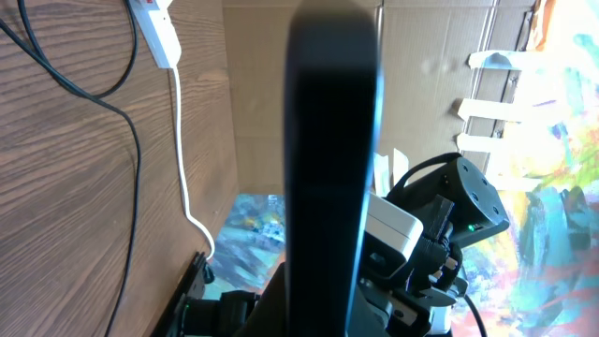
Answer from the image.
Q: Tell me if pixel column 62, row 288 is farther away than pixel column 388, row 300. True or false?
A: true
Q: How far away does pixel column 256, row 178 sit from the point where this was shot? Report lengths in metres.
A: The z-distance from the camera to pixel column 256, row 178 is 1.063 metres.
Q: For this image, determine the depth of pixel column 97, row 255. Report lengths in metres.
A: Along the camera's viewing axis, pixel column 97, row 255 is 0.374 metres out.
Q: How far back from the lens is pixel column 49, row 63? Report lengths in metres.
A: The range from the camera to pixel column 49, row 63 is 0.300 metres.
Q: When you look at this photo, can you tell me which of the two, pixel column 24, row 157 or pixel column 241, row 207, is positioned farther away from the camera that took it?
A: Comparing pixel column 241, row 207 and pixel column 24, row 157, the more distant object is pixel column 241, row 207.
